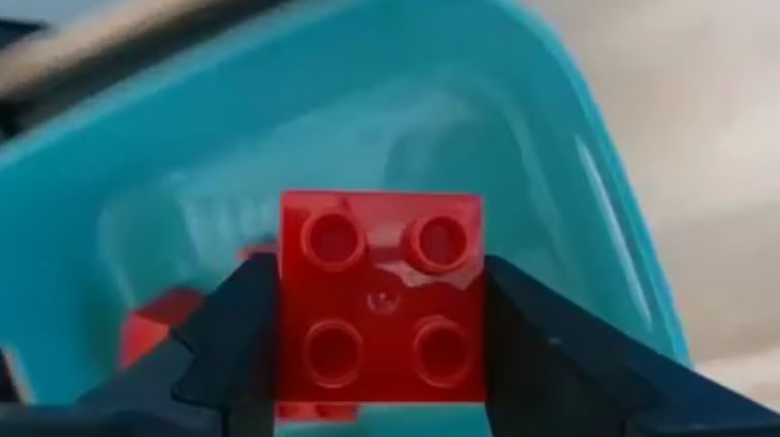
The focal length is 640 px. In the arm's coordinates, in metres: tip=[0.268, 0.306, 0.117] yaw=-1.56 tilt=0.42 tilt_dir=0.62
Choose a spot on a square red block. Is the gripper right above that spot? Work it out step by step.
Square red block: pixel (383, 308)
Going straight down, the gripper lands at: (375, 291)
Offset right in the picture ≈ 0.005 m
Offset up in the picture ≈ 0.002 m
Picture right, in the arm's axes = (cos(yaw), sin(yaw)) = (cos(-1.56), sin(-1.56)) = (0.011, -1.000)
Picture up, in the arm's axes = (-sin(yaw), cos(yaw)) = (1.000, 0.011)
Move = offset right × picture right + offset up × picture up = 0.005 × (0.011, -1.000) + 0.002 × (1.000, 0.011) = (0.002, -0.005) m
Goal = tip + move = (0.268, 0.306) + (0.002, -0.005) = (0.270, 0.301) m
Distance to move = √(0.002² + (-0.005)²) = 0.005 m
Lined up (within 0.02 m)? 0.005 < 0.02, so yes
